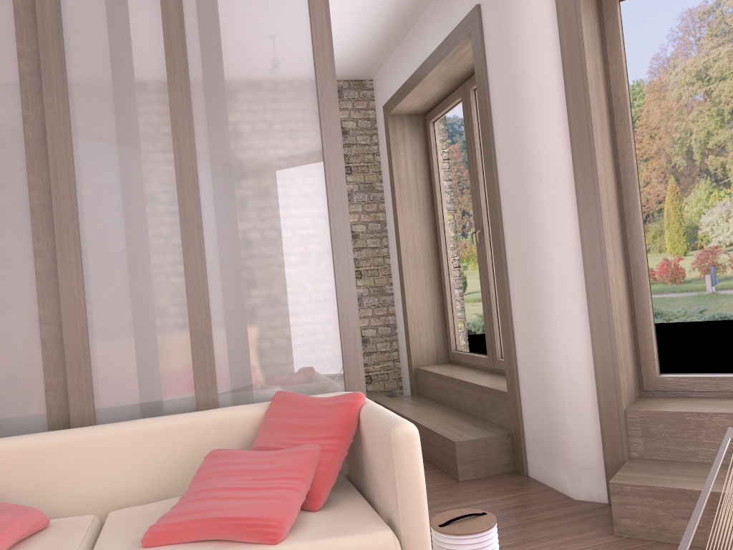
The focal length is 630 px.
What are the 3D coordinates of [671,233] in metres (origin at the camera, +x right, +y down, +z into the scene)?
(1.62, -0.22, 3.36)

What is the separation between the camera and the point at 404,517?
2.04m

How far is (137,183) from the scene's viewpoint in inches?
115

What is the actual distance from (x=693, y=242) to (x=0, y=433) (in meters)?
3.45

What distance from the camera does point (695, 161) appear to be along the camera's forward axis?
10.8ft

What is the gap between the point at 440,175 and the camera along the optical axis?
221 inches

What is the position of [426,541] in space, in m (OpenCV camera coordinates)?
(0.20, 0.86, 2.05)

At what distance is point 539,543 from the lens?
9.29 ft

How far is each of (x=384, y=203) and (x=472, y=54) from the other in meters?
2.00

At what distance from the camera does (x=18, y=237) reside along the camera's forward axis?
2.83 m

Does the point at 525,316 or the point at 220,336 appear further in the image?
the point at 525,316

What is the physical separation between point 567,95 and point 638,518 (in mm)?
2048

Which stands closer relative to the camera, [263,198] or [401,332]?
[263,198]

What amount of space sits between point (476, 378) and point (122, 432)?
277cm

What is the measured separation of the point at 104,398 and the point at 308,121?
160cm

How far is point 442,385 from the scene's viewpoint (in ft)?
16.6

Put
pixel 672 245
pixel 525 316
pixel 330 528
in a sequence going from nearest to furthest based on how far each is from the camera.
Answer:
pixel 330 528 < pixel 672 245 < pixel 525 316

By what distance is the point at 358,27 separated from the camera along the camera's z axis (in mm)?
4932

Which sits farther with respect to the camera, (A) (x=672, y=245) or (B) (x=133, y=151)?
(A) (x=672, y=245)

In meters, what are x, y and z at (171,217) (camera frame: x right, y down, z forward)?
(-0.91, -0.27, 2.96)

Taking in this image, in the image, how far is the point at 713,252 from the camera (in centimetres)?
326

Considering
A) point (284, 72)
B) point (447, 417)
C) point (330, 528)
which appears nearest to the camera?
point (330, 528)

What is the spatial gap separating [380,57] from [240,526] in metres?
4.56
